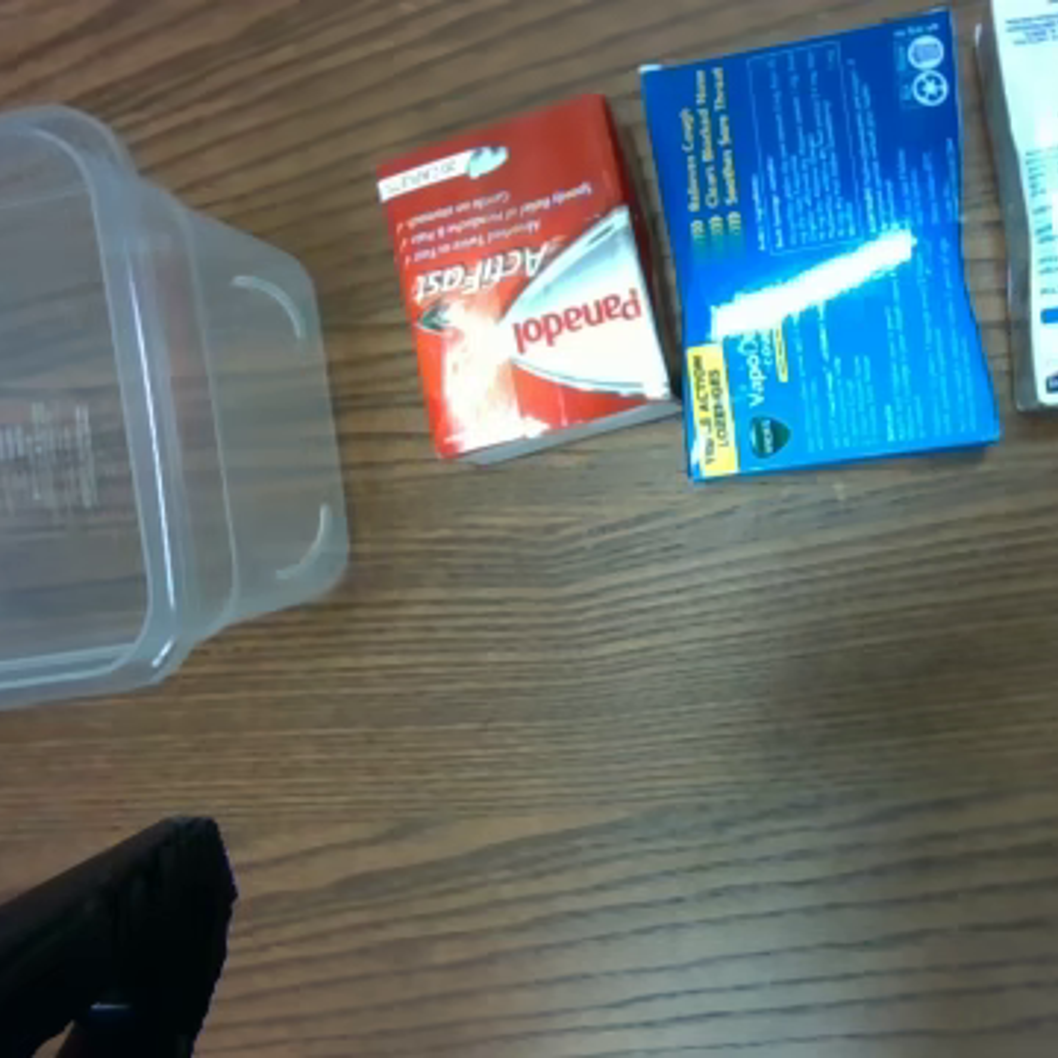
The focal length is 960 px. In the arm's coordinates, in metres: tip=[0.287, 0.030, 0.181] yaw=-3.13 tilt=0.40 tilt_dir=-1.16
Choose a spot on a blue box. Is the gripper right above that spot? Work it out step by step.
Blue box: pixel (803, 130)
Spot straight below the gripper: (777, 604)
Offset right in the image: about 0.007 m
Offset up in the image: about 0.128 m
Image right, in the arm's axes = (cos(yaw), sin(yaw)) = (cos(-3.13), sin(-3.13)) = (-1.000, -0.012)
Image up, in the arm's axes = (-sin(yaw), cos(yaw)) = (0.012, -1.000)
Move = offset right * image right + offset up * image up = 0.007 * (-1.000, -0.012) + 0.128 * (0.012, -1.000) = (-0.005, -0.128) m
New position = tip + move = (0.287, 0.030) + (-0.005, -0.128) = (0.282, -0.098) m
Distance to move = sqrt((-0.005)^2 + (-0.128)^2) = 0.128 m
Lined up (within 0.02 m)? 0.128 >= 0.02, so no
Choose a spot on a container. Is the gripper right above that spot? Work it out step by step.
Container: pixel (39, 480)
Spot straight below the gripper: (777, 604)
Offset right in the image: about -0.257 m
Offset up in the image: about 0.037 m
Image right, in the arm's axes = (cos(yaw), sin(yaw)) = (cos(-3.13), sin(-3.13)) = (-1.000, -0.012)
Image up, in the arm's axes = (-sin(yaw), cos(yaw)) = (0.012, -1.000)
Move = offset right * image right + offset up * image up = -0.257 * (-1.000, -0.012) + 0.037 * (0.012, -1.000) = (0.257, -0.034) m
New position = tip + move = (0.287, 0.030) + (0.257, -0.034) = (0.544, -0.004) m
Distance to move = sqrt(0.257^2 + (-0.034)^2) = 0.259 m
Lined up (within 0.02 m)? 0.259 >= 0.02, so no
